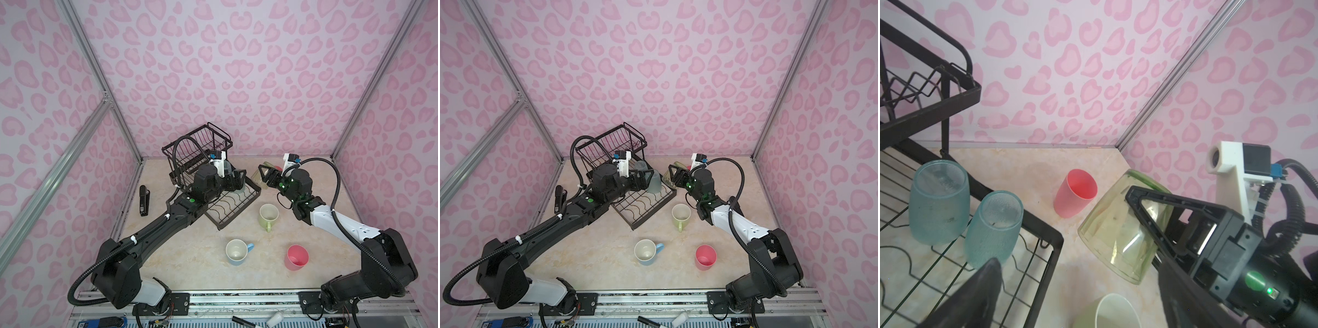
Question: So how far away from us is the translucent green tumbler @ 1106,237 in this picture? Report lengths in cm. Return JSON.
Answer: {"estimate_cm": 18.4}

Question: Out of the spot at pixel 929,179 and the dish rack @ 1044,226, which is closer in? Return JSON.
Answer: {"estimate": "spot at pixel 929,179"}

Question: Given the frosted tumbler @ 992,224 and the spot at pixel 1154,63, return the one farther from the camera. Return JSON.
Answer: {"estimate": "spot at pixel 1154,63"}

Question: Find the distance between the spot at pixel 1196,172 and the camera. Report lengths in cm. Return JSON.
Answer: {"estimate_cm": 67.4}

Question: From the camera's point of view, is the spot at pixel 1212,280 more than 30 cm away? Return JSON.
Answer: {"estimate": false}

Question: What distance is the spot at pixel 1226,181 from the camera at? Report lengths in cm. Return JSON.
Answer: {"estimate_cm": 21.3}

